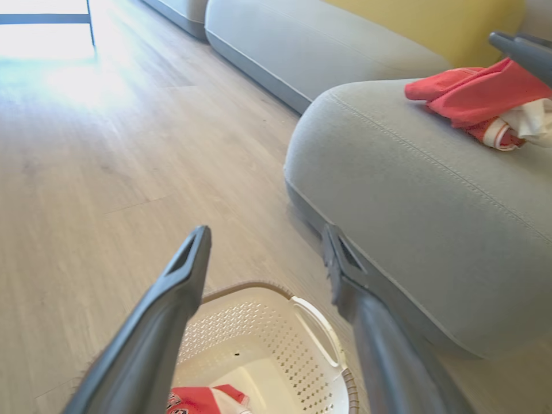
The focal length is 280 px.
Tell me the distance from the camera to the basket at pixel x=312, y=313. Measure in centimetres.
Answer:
Approx. 39.3 centimetres
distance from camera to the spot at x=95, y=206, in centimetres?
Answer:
Approx. 64.6 centimetres
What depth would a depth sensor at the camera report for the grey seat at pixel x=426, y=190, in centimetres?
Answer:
Approx. 44.3 centimetres
